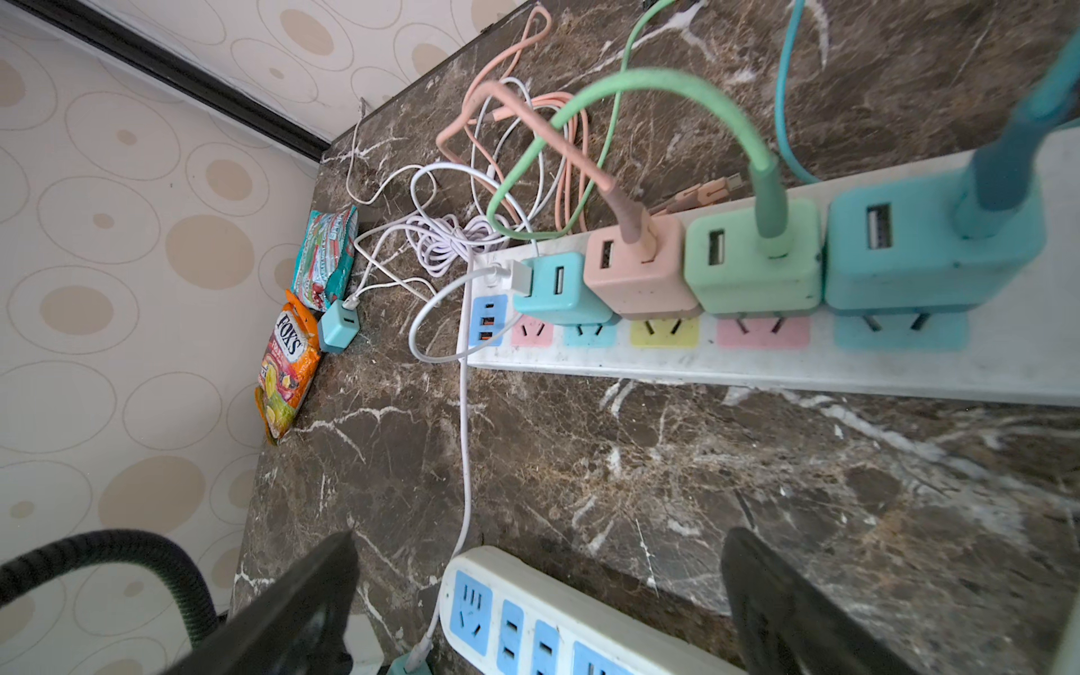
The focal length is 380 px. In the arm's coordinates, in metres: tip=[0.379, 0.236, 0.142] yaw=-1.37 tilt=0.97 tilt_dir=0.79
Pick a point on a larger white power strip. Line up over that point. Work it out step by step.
Larger white power strip: at (943, 367)
Going straight down, the gripper lands at: (695, 500)
Error right in the picture ≈ 0.094 m
Error up in the picture ≈ 0.045 m
Picture right, in the arm's axes = (cos(yaw), sin(yaw)) = (cos(-1.37), sin(-1.37)) = (0.199, -0.980)
Picture up, in the arm's axes = (-sin(yaw), cos(yaw)) = (0.980, 0.199)
Move = error right × picture right + error up × picture up = 0.094 × (0.199, -0.980) + 0.045 × (0.980, 0.199) = (0.063, -0.083) m
Target = tip + move = (0.379, 0.236) + (0.063, -0.083) = (0.442, 0.153) m
Distance to move = √(0.063² + (-0.083)²) = 0.104 m
Lined up before moving (within 0.02 m)? 0.104 ≥ 0.02, so no
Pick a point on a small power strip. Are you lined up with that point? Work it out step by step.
Small power strip: at (523, 624)
Going straight down, the gripper lands at: (695, 500)
Error right in the picture ≈ -0.090 m
Error up in the picture ≈ -0.061 m
Picture right, in the arm's axes = (cos(yaw), sin(yaw)) = (cos(-1.37), sin(-1.37)) = (0.199, -0.980)
Picture up, in the arm's axes = (-sin(yaw), cos(yaw)) = (0.980, 0.199)
Move = error right × picture right + error up × picture up = -0.090 × (0.199, -0.980) + (-0.061) × (0.980, 0.199) = (-0.078, 0.076) m
Target = tip + move = (0.379, 0.236) + (-0.078, 0.076) = (0.301, 0.312) m
Distance to move = √((-0.078)² + 0.076²) = 0.109 m
Lined up (within 0.02 m)? 0.109 ≥ 0.02, so no
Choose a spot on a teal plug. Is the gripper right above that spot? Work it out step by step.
Teal plug: at (339, 324)
Going straight down, the gripper lands at: (695, 500)
Error right in the picture ≈ -0.357 m
Error up in the picture ≈ 0.151 m
Picture right, in the arm's axes = (cos(yaw), sin(yaw)) = (cos(-1.37), sin(-1.37)) = (0.199, -0.980)
Picture up, in the arm's axes = (-sin(yaw), cos(yaw)) = (0.980, 0.199)
Move = error right × picture right + error up × picture up = -0.357 × (0.199, -0.980) + 0.151 × (0.980, 0.199) = (0.077, 0.380) m
Target = tip + move = (0.379, 0.236) + (0.077, 0.380) = (0.456, 0.616) m
Distance to move = √(0.077² + 0.380²) = 0.388 m
Lined up (within 0.02 m)? 0.388 ≥ 0.02, so no
